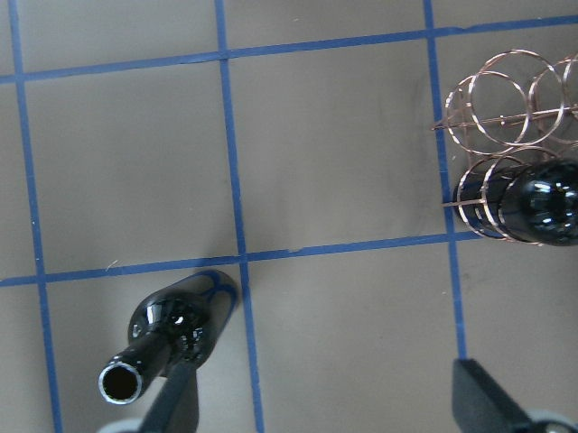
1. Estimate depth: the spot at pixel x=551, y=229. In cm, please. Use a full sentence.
The camera sees the spot at pixel x=551, y=229 at a depth of 31.7 centimeters.
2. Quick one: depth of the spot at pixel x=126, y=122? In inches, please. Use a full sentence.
The spot at pixel x=126, y=122 has a depth from the camera of 19.3 inches.
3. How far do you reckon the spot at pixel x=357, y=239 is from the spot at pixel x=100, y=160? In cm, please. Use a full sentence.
Measured in 3D, the distance from the spot at pixel x=357, y=239 to the spot at pixel x=100, y=160 is 31.6 centimeters.
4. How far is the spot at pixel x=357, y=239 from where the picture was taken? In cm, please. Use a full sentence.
The range from the camera to the spot at pixel x=357, y=239 is 48.9 centimeters.
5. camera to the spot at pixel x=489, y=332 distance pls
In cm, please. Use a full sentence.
The camera sees the spot at pixel x=489, y=332 at a depth of 48.7 centimeters.
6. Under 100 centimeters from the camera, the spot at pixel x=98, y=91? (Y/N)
Y
